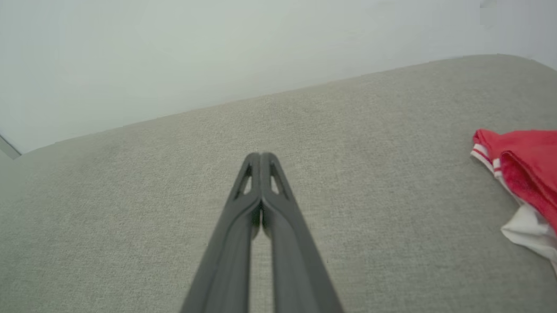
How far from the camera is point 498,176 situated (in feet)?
0.750

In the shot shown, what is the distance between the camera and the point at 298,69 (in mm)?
618

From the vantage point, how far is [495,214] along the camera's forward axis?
216 millimetres

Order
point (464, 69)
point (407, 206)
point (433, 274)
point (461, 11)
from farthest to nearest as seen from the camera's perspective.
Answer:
point (461, 11)
point (464, 69)
point (407, 206)
point (433, 274)

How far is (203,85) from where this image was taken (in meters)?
0.646

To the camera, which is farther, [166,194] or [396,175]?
[166,194]

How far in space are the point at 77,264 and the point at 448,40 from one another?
2.489ft

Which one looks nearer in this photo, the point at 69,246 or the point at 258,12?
the point at 69,246

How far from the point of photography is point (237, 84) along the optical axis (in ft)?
2.113

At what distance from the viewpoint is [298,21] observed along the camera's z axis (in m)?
0.549

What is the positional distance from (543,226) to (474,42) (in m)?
0.534

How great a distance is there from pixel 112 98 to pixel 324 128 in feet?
2.071

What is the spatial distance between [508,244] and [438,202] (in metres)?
0.053

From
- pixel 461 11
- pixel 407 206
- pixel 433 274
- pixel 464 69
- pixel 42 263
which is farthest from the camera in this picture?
pixel 461 11

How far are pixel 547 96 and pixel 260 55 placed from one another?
487 millimetres

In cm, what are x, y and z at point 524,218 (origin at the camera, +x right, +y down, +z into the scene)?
(18.7, 4.7, 20.6)

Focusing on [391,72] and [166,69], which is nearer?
[391,72]

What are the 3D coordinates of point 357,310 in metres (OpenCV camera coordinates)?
(0.055, 0.108, 0.189)

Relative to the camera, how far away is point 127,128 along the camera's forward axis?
0.511 meters

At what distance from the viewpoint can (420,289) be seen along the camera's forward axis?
0.624 feet

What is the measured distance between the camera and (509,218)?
0.696ft

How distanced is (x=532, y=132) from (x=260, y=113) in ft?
1.031

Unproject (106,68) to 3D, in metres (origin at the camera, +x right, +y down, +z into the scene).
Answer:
(-0.441, -0.227, 0.617)
